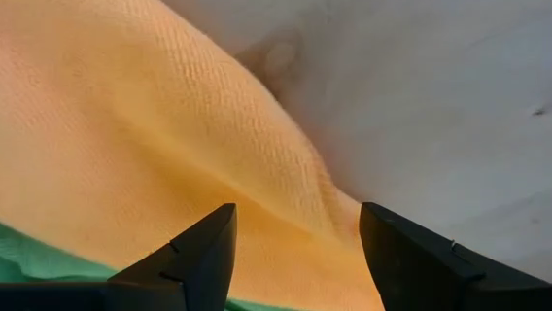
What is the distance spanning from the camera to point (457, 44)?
130mm

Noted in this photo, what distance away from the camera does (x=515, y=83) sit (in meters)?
0.139

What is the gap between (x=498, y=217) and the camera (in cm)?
17.9

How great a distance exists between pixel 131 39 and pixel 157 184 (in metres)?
0.063

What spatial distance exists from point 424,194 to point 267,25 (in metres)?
0.119

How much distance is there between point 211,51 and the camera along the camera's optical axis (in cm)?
11.5

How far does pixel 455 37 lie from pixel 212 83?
9.8 cm

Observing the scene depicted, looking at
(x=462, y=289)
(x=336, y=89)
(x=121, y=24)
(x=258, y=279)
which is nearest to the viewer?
(x=462, y=289)

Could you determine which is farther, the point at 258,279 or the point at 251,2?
the point at 258,279

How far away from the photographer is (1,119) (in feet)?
0.399

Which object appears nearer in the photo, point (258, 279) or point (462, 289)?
point (462, 289)

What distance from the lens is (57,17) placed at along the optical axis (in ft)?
0.367

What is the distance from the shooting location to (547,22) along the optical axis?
12.6 centimetres

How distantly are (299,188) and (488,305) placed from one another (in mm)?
85

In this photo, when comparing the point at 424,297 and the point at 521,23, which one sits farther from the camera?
the point at 521,23

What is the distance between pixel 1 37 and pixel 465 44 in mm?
179

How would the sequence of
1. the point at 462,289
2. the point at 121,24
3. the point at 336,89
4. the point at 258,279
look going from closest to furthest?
the point at 462,289 → the point at 121,24 → the point at 336,89 → the point at 258,279

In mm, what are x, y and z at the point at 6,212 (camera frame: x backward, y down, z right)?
(-140, 27, -126)

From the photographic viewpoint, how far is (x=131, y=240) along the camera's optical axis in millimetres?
147

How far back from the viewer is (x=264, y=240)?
0.159 metres

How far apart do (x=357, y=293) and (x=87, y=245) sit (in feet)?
0.491

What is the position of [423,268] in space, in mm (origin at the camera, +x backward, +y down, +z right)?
(-69, 25, 32)

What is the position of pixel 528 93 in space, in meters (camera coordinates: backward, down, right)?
(-0.141, -0.027, 0.110)
